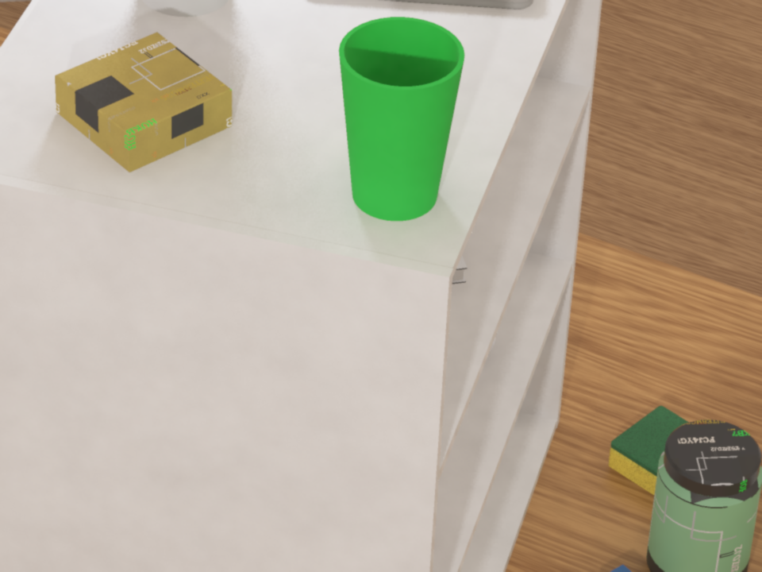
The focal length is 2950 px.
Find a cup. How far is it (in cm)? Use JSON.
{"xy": [398, 112], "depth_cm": 165.8}
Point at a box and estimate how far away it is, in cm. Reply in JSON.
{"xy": [143, 101], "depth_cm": 175.2}
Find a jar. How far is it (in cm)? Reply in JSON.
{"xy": [705, 500], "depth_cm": 211.0}
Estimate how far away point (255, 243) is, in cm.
170.5
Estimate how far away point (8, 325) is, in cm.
180.1
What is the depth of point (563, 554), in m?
2.206
